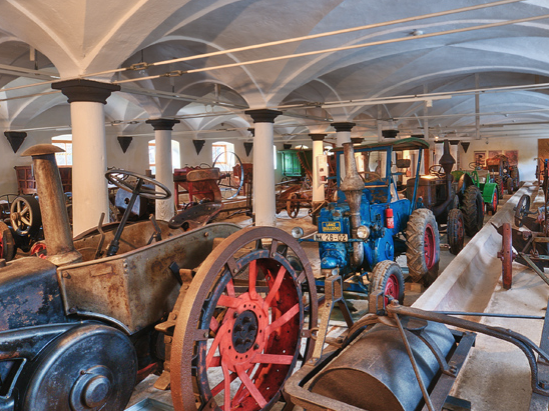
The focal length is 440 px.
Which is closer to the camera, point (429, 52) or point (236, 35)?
point (236, 35)

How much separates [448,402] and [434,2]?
695 centimetres

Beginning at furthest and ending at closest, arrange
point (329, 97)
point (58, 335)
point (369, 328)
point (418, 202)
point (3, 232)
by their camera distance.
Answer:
point (329, 97), point (418, 202), point (3, 232), point (369, 328), point (58, 335)

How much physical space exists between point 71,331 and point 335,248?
3692mm

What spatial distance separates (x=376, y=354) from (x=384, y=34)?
27.5 feet

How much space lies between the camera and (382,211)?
229 inches

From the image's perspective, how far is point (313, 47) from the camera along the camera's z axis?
8985mm

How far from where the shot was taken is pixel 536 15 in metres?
6.45

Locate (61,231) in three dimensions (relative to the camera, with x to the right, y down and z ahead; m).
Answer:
(-1.15, 0.14, 2.51)

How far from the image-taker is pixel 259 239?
2795mm

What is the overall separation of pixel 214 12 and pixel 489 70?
27.1 ft

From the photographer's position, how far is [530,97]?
18.6 m

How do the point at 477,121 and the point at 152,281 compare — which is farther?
the point at 477,121

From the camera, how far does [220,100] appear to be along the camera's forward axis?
1299cm

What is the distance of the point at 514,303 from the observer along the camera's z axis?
15.8 feet

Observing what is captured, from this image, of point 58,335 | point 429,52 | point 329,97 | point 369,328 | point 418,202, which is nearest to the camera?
point 58,335

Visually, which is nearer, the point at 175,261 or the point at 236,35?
the point at 175,261

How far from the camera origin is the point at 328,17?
805 cm

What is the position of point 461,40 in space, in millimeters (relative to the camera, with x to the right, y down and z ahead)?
(3981, -3505, 9120)

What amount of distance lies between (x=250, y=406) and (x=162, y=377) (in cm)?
82

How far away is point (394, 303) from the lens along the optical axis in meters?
2.18

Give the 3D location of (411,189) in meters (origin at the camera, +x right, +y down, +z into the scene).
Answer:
(2.43, -0.28, 7.63)

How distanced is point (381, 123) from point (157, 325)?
15.8 m
